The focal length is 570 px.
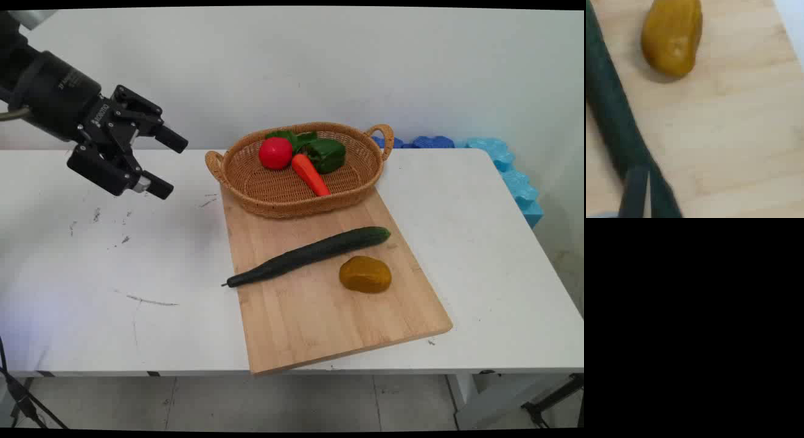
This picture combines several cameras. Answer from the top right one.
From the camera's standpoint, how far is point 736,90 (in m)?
0.571

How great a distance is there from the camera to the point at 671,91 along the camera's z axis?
22.23 inches

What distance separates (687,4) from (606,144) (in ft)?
0.522

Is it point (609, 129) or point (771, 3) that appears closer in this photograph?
point (609, 129)

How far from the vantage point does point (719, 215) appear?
0.501m

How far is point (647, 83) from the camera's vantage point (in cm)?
56.7

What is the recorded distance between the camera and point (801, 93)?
22.60 inches

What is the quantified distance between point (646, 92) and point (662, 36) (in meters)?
0.059

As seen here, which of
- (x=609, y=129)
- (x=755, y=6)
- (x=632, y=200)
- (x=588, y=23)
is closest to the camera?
(x=632, y=200)

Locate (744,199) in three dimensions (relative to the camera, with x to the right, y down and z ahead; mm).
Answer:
(44, 81, 510)

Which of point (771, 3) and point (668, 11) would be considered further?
point (771, 3)

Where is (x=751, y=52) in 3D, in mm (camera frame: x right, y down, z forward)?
(59, -59, 595)

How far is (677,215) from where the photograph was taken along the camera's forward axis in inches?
18.85

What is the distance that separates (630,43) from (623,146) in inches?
5.34

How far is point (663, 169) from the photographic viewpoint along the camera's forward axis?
1.707 ft

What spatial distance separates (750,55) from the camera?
0.594 m

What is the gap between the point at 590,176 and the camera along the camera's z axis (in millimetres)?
512

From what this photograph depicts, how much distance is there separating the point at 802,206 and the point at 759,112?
101 mm

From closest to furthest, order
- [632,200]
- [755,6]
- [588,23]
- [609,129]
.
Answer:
[632,200] → [609,129] → [588,23] → [755,6]

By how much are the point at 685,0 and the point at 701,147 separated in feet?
0.482

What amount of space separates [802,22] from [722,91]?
0.138 metres

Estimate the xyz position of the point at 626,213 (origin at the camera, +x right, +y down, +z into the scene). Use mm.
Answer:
(-18, 27, 148)
